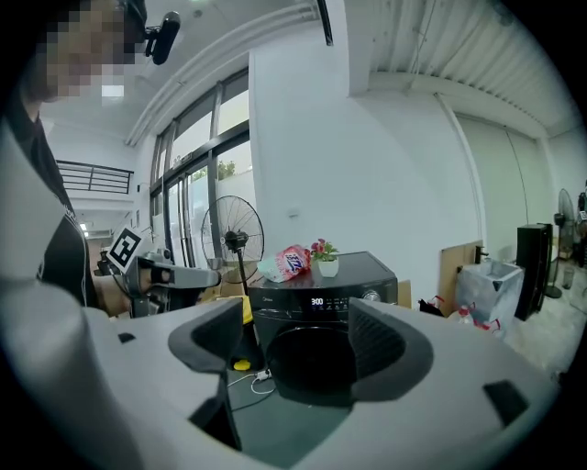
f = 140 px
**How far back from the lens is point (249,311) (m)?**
about 0.9 metres

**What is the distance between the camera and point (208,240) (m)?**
about 2.0 metres

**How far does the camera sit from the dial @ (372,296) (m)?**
about 0.4 metres

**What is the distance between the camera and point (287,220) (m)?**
about 1.3 metres

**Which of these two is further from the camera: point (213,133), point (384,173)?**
point (213,133)

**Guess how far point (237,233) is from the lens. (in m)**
about 1.2 metres

